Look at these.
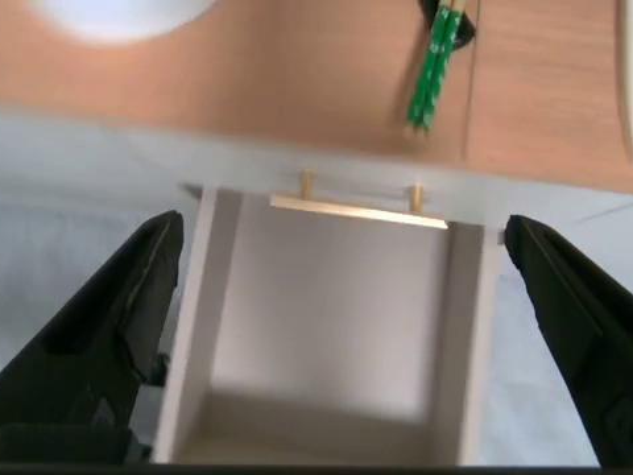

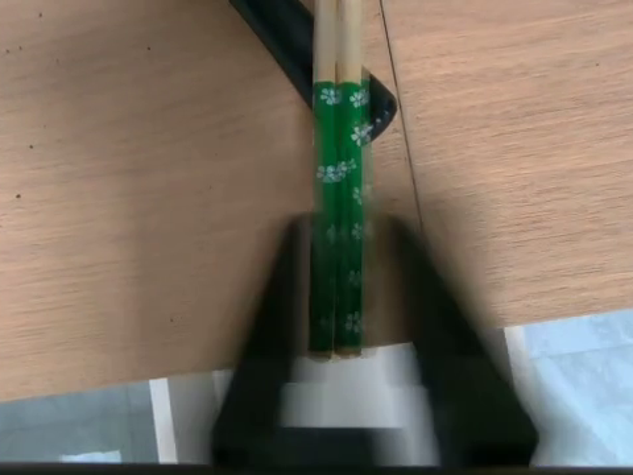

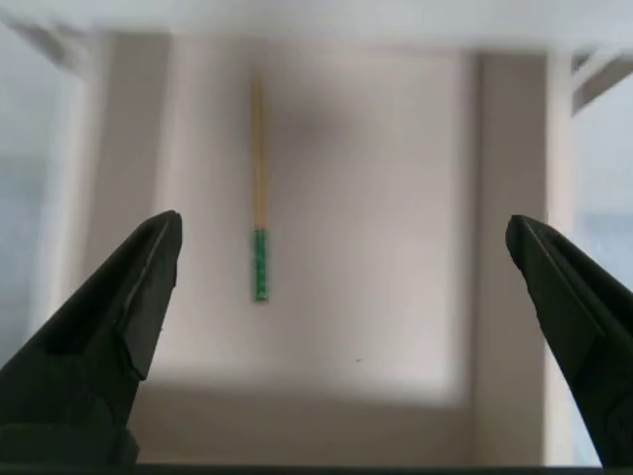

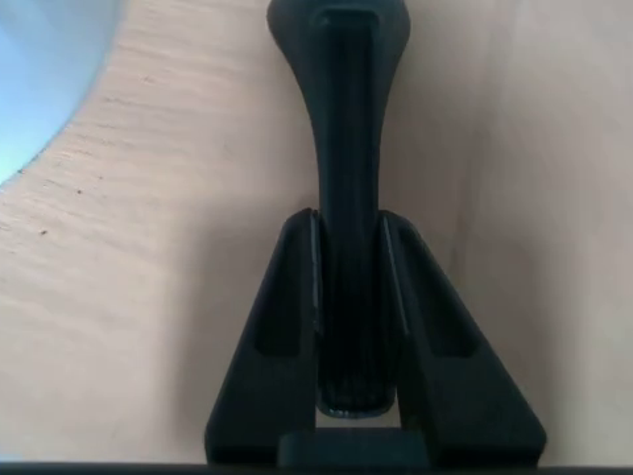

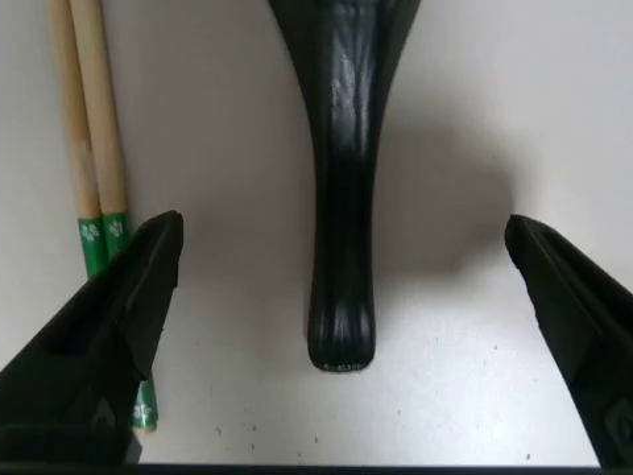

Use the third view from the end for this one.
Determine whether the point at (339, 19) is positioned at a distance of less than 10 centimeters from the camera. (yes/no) no
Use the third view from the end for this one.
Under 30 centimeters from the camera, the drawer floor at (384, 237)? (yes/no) no
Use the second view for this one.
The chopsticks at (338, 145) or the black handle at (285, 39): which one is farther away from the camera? The more distant is the black handle.
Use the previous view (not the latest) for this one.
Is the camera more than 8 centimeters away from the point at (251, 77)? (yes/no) yes
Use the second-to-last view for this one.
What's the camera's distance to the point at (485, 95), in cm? 14.7 centimeters or so.
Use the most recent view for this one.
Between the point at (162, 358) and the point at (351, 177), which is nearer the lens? The point at (351, 177) sits closer.
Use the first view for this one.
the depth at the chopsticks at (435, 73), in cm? Depth: 23.5 centimeters.
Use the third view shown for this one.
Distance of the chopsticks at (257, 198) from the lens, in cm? Roughly 43.5 centimeters from the viewpoint.
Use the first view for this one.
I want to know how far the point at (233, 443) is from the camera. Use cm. Roughly 58.5 centimeters.
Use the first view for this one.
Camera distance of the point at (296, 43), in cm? Looks like 24.5 centimeters.
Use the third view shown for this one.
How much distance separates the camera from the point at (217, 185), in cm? The camera is 43.8 centimeters from the point at (217, 185).
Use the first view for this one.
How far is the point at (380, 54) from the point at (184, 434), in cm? 47.9 centimeters or so.
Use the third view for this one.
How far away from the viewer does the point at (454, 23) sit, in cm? That's 23.7 centimeters.
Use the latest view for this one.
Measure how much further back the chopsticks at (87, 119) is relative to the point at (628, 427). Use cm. Approximately 5.9 centimeters.
